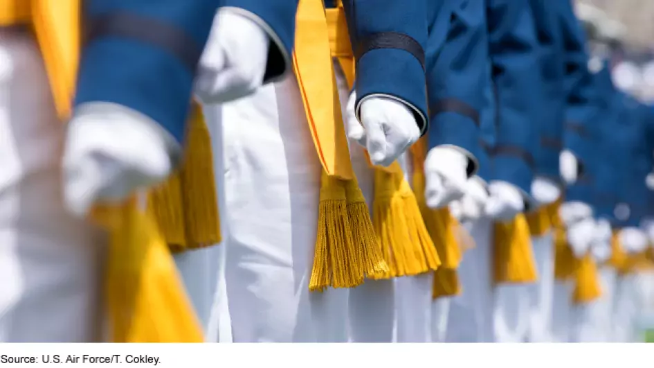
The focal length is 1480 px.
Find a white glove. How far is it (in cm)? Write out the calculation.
Pixel: (111, 155)
Endpoints: (64, 187), (156, 125)
Apparent span = √((156 - 64)² + (187 - 125)²) = 111 px
Actual span ≈ 10.6 cm
Distance = focal length × actual span / apparent span = 1480 × 10.6 / 111 = 141.3 cm
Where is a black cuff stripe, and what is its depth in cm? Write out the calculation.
Pixel: (145, 34)
Endpoints: (86, 19), (201, 50)
Apparent span = √((201 - 86)² + (50 - 19)²) = 119 px
Actual span ≈ 11.9 cm
Distance = focal length × actual span / apparent span = 1480 × 11.9 / 119 = 148.0 cm
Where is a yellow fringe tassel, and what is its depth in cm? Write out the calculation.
Pixel: (190, 193)
Endpoints: (183, 250), (198, 106)
Apparent span = √((198 - 183)² + (250 - 106)²) = 145 px
Actual span ≈ 18.3 cm
Distance = focal length × actual span / apparent span = 1480 × 18.3 / 145 = 186.8 cm
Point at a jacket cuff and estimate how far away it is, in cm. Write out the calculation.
Pixel: (393, 80)
Endpoints: (360, 58), (426, 104)
Apparent span = √((426 - 360)² + (104 - 58)²) = 80 px
Actual span ≈ 11.2 cm
Distance = focal length × actual span / apparent span = 1480 × 11.2 / 80 = 207.2 cm
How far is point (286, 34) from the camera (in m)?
1.724
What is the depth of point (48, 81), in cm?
152.2
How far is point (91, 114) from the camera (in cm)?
143.4
